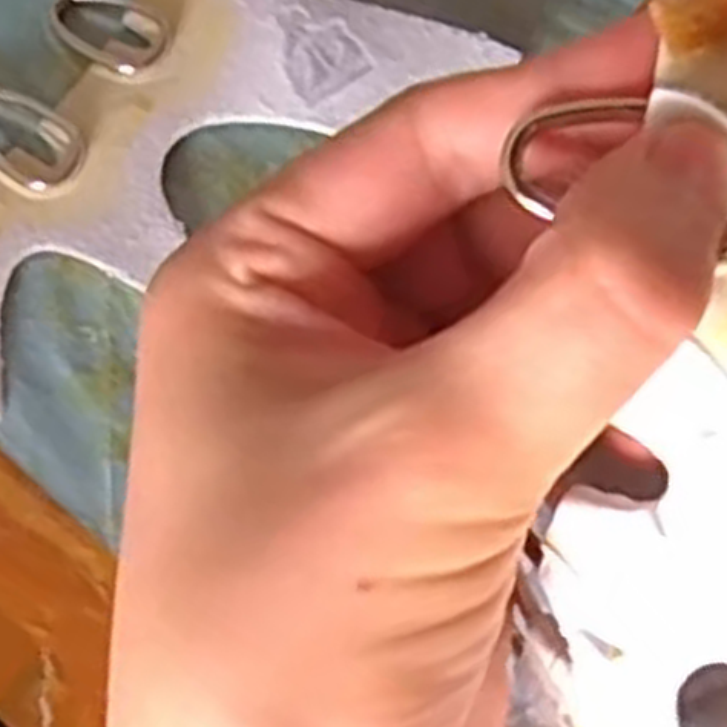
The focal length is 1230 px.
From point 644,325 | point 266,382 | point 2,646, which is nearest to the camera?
point 644,325

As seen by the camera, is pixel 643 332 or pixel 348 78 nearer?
pixel 643 332

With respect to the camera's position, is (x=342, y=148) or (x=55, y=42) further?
(x=55, y=42)

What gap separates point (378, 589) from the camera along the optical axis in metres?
0.139

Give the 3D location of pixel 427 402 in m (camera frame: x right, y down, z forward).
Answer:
(0.007, 0.004, 0.140)

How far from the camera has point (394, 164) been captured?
164 millimetres

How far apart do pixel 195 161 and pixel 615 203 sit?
179 millimetres

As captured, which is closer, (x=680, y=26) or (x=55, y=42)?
(x=680, y=26)

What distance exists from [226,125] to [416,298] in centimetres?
13.5

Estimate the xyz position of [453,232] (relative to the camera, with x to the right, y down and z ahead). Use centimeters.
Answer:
(1.3, -1.9, 17.7)

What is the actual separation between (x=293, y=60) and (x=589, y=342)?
0.618ft

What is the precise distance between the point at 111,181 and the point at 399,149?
14.6 cm

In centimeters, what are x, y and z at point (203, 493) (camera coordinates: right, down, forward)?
(-2.0, 1.6, 15.1)

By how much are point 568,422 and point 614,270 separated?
0.017 meters

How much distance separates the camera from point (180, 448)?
0.157 metres

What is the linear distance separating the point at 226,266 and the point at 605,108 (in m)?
0.053

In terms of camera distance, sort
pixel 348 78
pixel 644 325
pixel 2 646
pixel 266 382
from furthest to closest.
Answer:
pixel 348 78
pixel 2 646
pixel 266 382
pixel 644 325

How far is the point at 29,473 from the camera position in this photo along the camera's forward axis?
279 millimetres

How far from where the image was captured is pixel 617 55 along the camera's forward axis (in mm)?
156

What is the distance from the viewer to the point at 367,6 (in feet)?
1.008

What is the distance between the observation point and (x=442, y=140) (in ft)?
0.537

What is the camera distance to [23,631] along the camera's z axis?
271 mm

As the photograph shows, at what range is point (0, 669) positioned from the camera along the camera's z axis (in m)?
0.268
